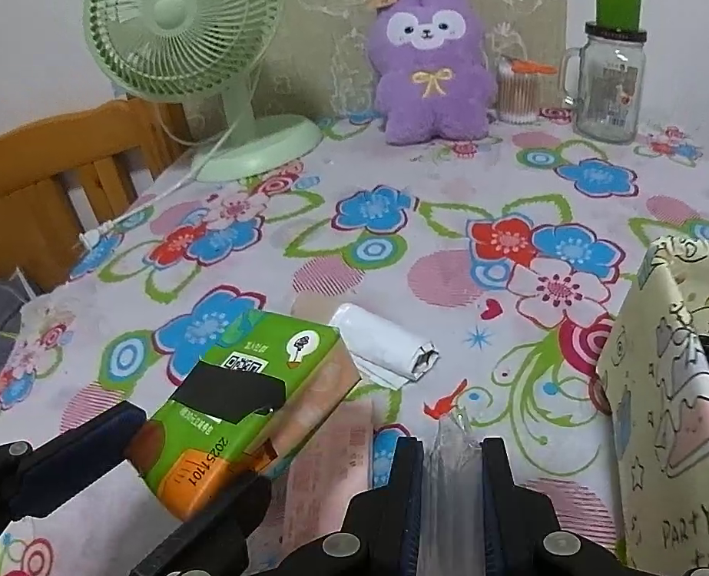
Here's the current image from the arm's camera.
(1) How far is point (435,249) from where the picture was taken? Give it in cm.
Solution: 34.9
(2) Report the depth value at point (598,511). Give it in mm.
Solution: 173
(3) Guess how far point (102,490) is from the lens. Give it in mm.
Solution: 232
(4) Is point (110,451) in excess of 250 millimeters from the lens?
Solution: nope
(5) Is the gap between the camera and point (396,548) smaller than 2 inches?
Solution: nope
